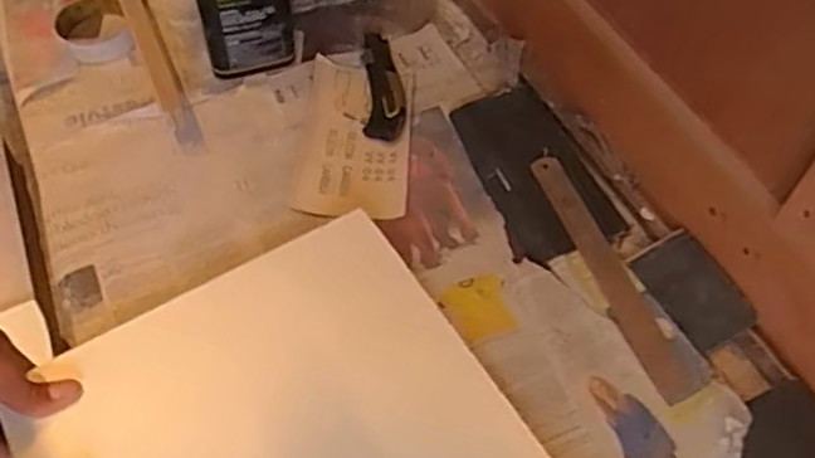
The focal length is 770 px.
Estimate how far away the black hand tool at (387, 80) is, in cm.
76.2
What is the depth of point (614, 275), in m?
0.634
